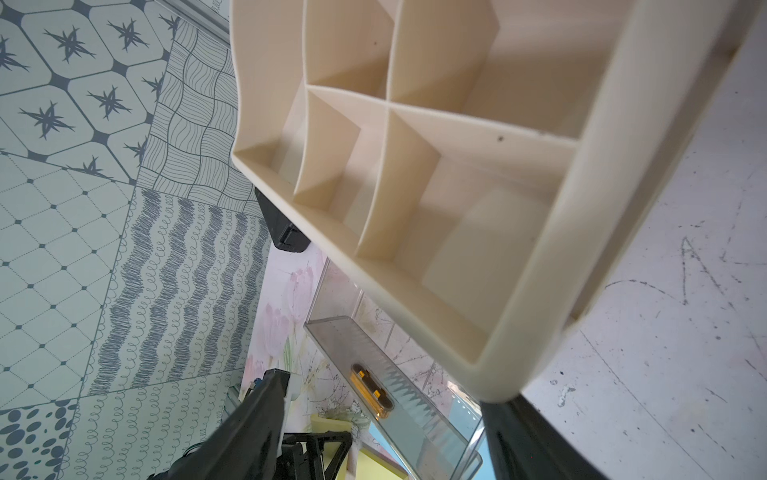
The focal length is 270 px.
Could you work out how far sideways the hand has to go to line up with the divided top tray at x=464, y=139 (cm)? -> right: 2.4
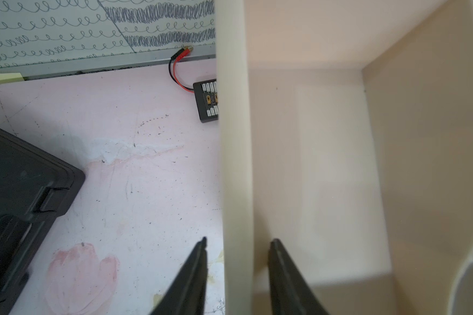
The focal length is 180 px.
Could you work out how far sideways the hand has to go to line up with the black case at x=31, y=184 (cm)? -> left: 27.5
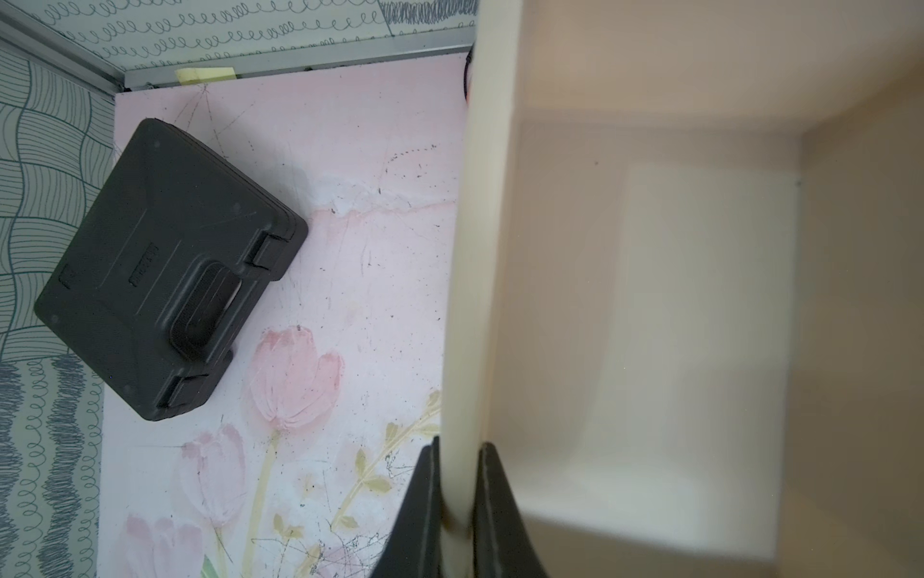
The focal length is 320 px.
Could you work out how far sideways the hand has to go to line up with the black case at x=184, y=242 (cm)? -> left: 26.1
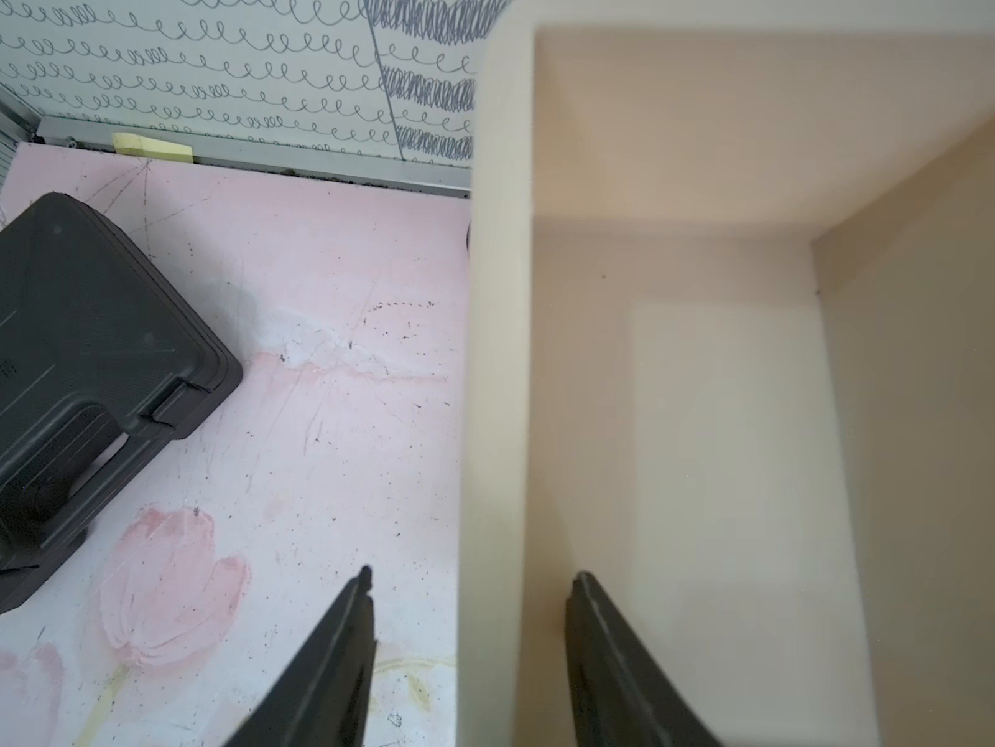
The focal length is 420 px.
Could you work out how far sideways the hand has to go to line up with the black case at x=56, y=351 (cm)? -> left: 28.1
